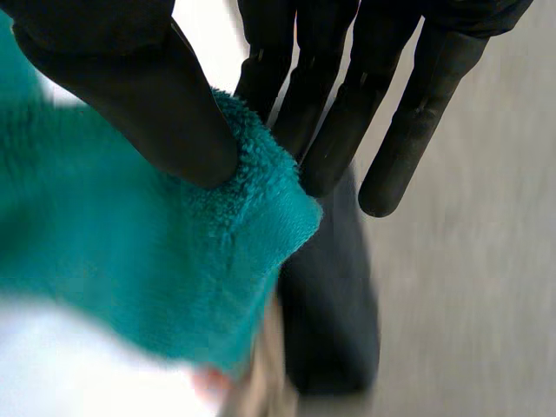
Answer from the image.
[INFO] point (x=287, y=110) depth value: 13 cm
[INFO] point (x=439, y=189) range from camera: 62 cm
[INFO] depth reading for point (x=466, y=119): 57 cm
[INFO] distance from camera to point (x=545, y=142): 55 cm
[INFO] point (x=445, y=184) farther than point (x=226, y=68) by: 9 cm
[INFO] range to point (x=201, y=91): 7 cm
